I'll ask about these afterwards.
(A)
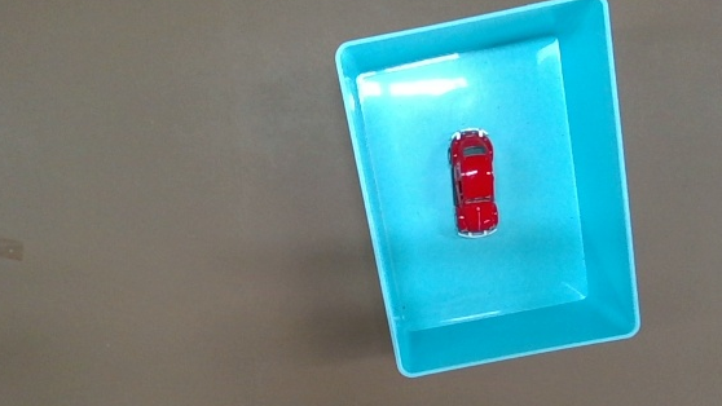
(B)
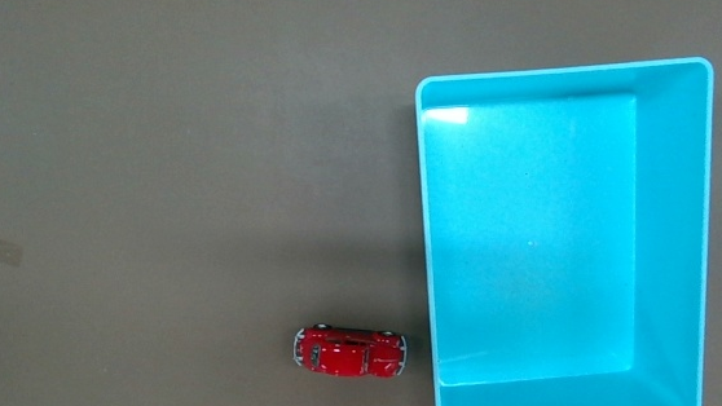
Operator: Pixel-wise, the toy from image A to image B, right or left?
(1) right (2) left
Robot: 2
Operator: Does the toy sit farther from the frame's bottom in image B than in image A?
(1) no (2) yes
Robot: 1
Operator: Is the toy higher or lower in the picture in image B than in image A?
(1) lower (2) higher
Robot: 1
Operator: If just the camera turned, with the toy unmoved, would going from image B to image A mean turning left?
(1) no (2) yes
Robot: 2
